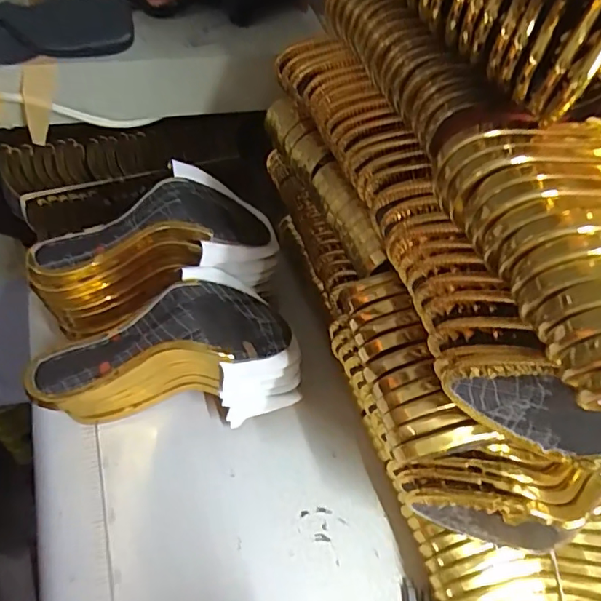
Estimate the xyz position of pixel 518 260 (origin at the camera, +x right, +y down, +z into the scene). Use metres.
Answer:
(0.101, -0.018, 0.241)

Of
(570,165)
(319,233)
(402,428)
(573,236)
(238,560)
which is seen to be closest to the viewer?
(573,236)

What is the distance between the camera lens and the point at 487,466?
0.373m

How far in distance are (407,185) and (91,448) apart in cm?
37.6

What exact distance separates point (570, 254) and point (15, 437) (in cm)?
100.2

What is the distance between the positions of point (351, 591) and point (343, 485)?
8.9 centimetres

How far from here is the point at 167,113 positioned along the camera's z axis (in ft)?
1.736

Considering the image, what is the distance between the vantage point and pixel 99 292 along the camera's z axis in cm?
49.1

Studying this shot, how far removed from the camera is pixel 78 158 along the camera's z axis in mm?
698

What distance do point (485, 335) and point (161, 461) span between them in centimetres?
33.4

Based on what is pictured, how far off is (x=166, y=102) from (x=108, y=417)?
0.315 meters

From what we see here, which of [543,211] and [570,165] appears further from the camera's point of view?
[570,165]

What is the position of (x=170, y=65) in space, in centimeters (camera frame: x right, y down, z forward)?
(-12.3, -22.3, 49.3)

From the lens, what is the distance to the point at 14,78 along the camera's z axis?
0.462 meters

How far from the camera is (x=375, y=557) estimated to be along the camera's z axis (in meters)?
0.459

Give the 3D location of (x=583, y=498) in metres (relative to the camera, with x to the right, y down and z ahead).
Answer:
(0.207, 0.145, 0.382)

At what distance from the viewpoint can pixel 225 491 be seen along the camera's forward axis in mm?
481

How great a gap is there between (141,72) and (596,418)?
1.535ft

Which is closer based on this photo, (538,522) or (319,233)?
(538,522)

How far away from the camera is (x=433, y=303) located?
314 mm

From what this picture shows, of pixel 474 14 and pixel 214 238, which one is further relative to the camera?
pixel 214 238

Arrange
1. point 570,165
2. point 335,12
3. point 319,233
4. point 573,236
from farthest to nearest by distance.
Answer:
point 319,233 > point 335,12 > point 570,165 > point 573,236

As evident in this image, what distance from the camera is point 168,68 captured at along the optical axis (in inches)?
19.46
